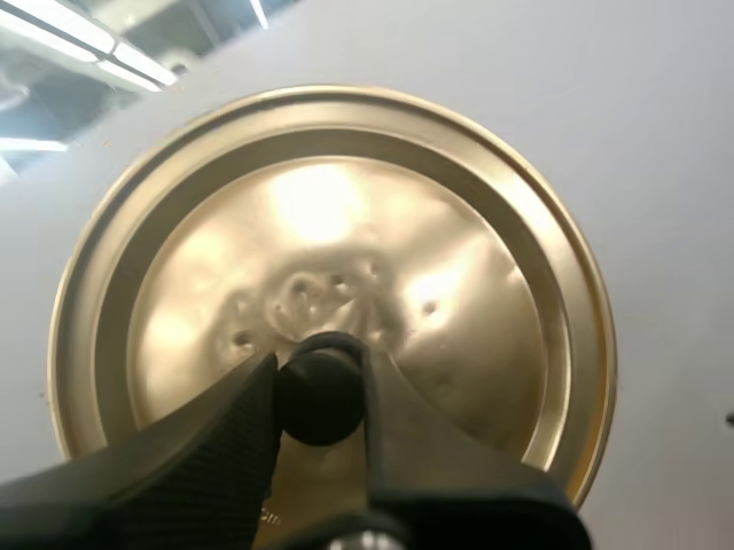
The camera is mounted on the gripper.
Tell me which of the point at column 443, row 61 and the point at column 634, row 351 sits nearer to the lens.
That would be the point at column 443, row 61.
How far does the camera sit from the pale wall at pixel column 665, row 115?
About 38.8 cm.
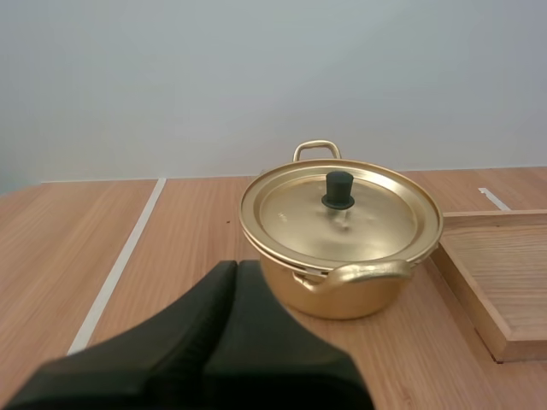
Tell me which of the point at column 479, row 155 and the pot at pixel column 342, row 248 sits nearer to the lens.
That would be the pot at pixel column 342, row 248.
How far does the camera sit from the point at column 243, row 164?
About 48.9 cm.
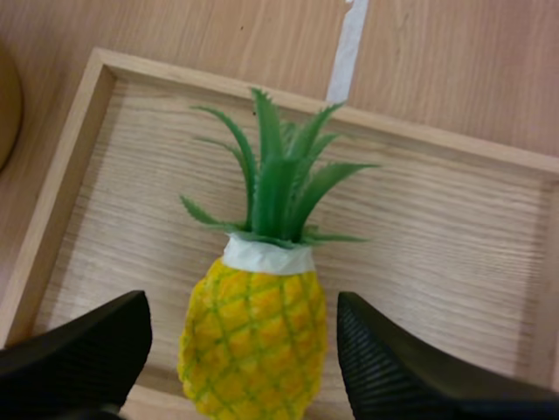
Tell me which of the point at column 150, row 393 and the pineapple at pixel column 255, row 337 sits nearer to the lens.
That would be the pineapple at pixel column 255, row 337.
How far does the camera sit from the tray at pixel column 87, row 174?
About 18.1 cm.
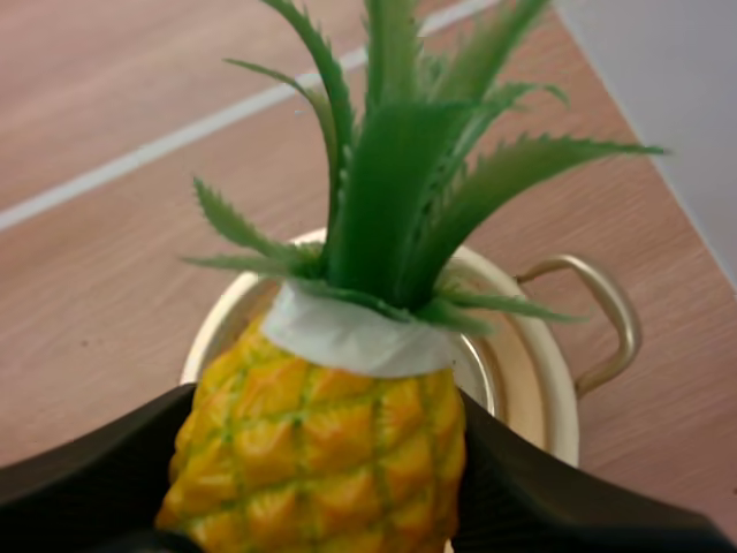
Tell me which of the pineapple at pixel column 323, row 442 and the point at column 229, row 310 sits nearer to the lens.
That would be the pineapple at pixel column 323, row 442.
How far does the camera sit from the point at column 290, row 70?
About 30.6 cm.
